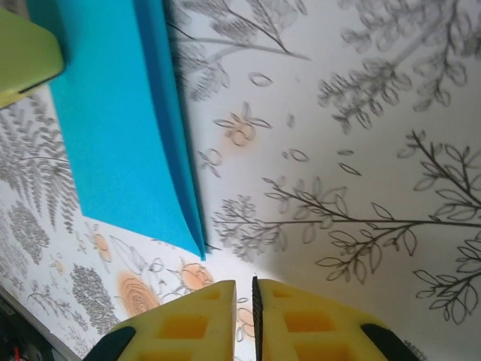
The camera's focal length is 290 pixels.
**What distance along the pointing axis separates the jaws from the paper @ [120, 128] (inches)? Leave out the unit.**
2.0

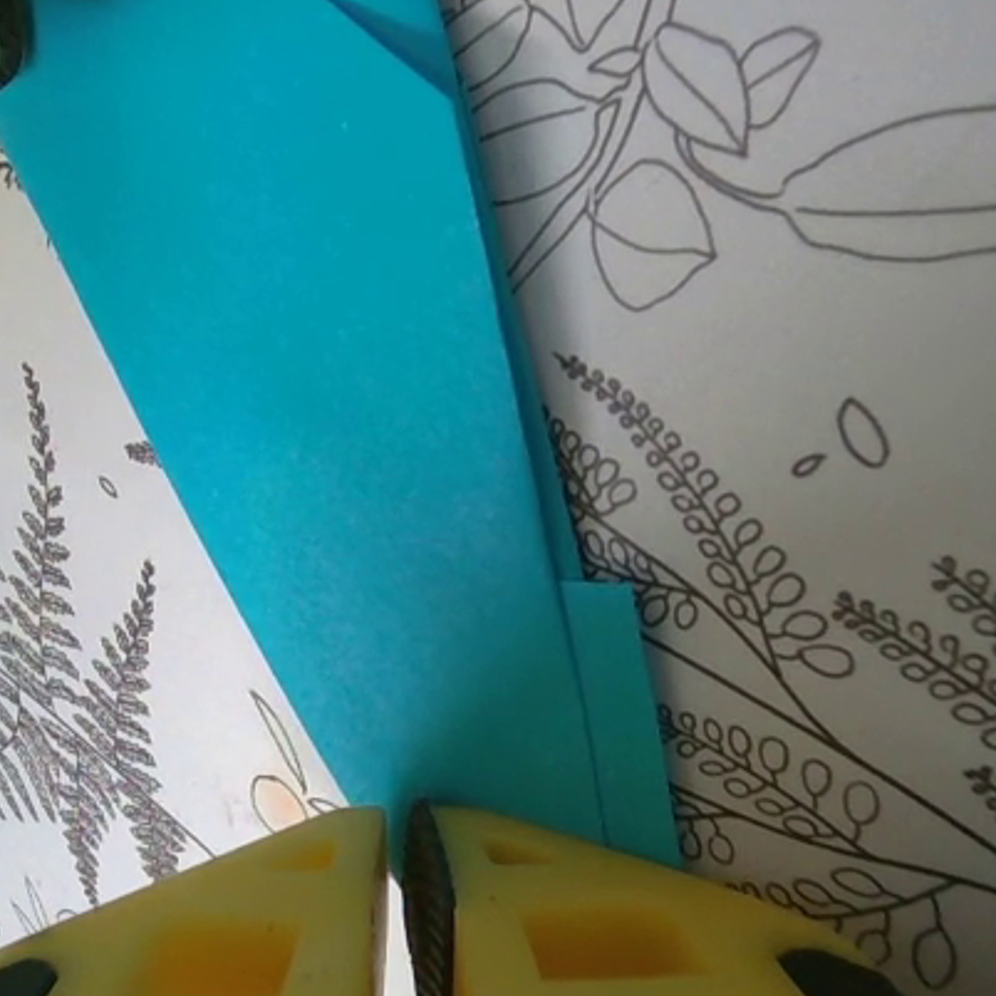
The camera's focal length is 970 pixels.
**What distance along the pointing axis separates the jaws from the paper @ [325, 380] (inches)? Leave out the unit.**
0.3

